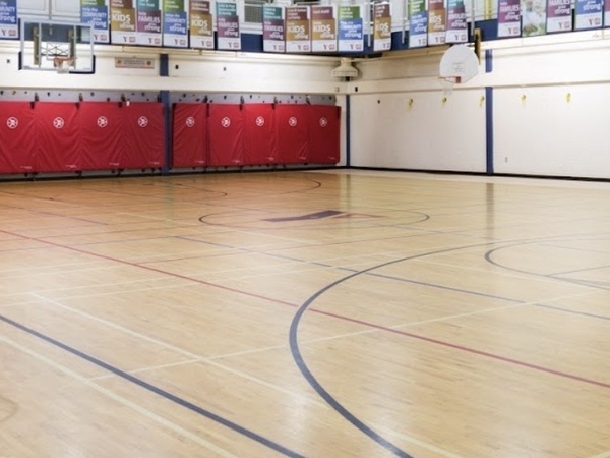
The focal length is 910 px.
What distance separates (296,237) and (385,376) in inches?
271

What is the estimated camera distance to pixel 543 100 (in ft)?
81.4

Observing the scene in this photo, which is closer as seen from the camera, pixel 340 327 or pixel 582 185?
pixel 340 327

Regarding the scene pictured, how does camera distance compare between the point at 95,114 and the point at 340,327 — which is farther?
the point at 95,114

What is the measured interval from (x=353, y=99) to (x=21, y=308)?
24116mm

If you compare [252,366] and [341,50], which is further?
[341,50]

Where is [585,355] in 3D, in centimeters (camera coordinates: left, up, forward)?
(-183, -82, 611)

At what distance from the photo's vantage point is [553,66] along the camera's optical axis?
24460 mm

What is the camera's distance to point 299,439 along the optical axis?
4.53 m

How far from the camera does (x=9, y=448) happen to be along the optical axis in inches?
173

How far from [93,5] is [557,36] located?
486 inches

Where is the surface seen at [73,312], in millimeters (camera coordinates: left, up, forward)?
(1903, -687, 7530)

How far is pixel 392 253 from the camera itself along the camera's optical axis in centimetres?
1084

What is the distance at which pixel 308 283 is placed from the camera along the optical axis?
883 cm

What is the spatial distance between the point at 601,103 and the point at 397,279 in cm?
1635

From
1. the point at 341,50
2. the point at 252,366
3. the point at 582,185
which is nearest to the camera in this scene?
the point at 252,366

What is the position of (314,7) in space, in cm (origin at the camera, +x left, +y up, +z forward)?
(-29, 662, 2697)

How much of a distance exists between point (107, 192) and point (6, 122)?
16.5 feet

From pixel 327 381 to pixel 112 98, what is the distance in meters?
21.8

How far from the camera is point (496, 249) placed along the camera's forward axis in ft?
36.6

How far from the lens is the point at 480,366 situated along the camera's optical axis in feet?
19.2

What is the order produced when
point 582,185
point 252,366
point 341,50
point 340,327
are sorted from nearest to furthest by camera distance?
1. point 252,366
2. point 340,327
3. point 582,185
4. point 341,50

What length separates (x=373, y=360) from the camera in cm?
599
